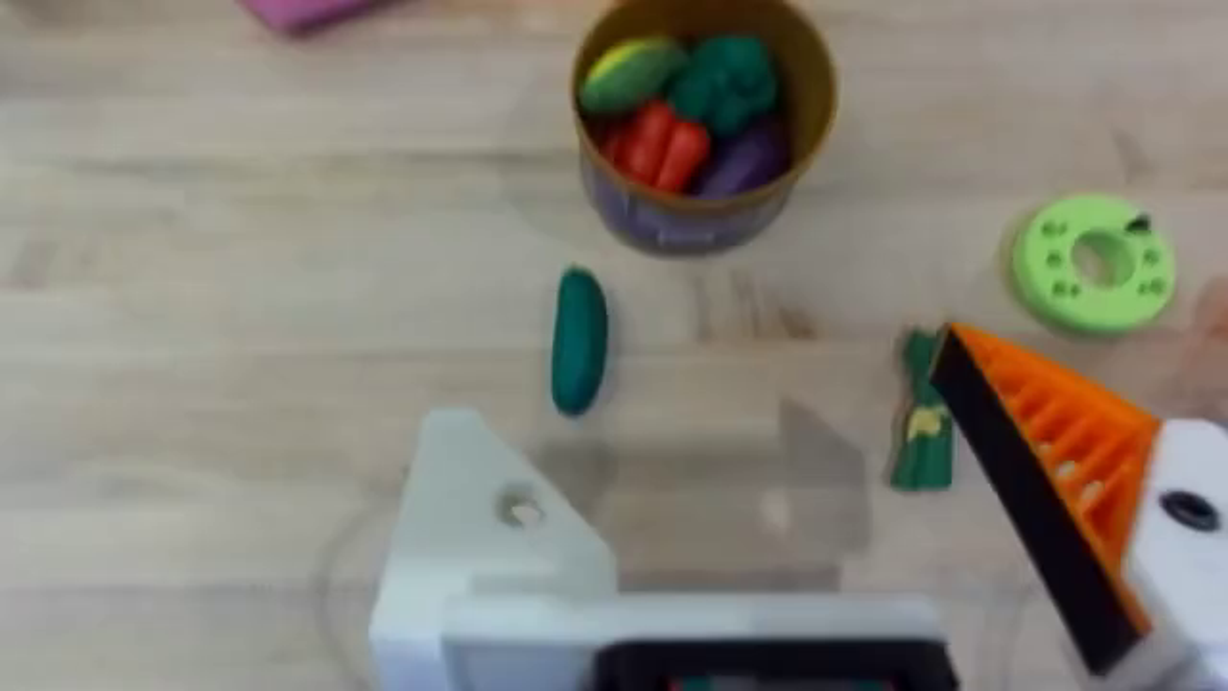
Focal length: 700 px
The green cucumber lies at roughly 40.7cm from the camera.
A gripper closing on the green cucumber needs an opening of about 3.3cm.
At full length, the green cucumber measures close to 8.8cm.
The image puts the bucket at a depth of 40.3cm.
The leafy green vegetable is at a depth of 40.1cm.
